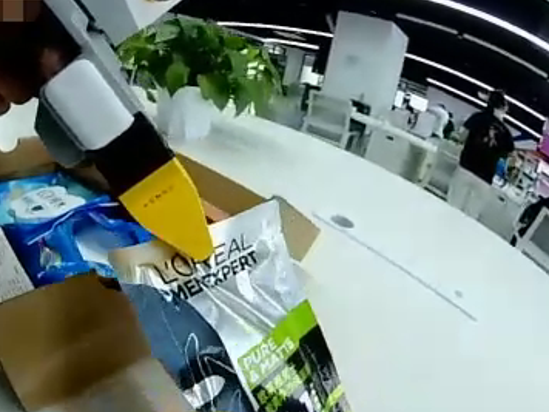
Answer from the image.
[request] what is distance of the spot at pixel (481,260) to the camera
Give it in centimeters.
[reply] 58 cm
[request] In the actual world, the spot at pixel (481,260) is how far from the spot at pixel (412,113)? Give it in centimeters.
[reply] 531 cm
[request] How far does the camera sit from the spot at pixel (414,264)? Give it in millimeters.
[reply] 450 mm
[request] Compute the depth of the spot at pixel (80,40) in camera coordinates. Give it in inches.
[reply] 4 in
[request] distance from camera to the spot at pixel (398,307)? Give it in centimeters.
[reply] 34 cm
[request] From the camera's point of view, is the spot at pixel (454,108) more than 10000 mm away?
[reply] No
